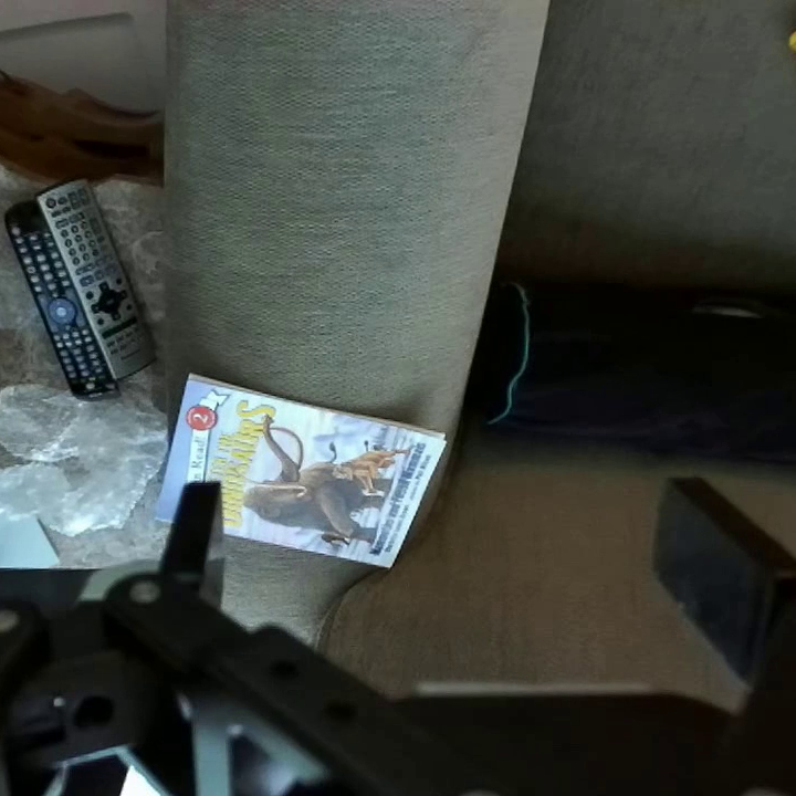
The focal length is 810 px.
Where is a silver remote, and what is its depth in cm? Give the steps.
Position in the image: (69, 206)
Endpoints: (59, 185), (136, 371)
Size in the image = sqrt((136 - 59)^2 + (371 - 185)^2) = 201 px
Physical size ≈ 19.3 cm
Depth = focal length * physical size / size in the image = 810 * 19.3 / 201 = 77.8 cm
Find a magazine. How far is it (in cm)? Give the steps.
Position in the image: (324, 471)
Endpoints: (172, 446), (419, 504)
Size in the image = sqrt((419 - 172)^2 + (504 - 446)^2) = 254 px
Physical size ≈ 23.5 cm
Depth = focal length * physical size / size in the image = 810 * 23.5 / 254 = 74.9 cm
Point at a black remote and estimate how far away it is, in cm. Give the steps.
Position in the image: (34, 247)
Endpoints: (16, 205), (97, 397)
Size in the image = sqrt((97 - 16)^2 + (397 - 205)^2) = 208 px
Physical size ≈ 20.3 cm
Depth = focal length * physical size / size in the image = 810 * 20.3 / 208 = 79.1 cm
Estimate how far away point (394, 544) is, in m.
0.784
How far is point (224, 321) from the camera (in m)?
0.669
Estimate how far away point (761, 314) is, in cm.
81.5
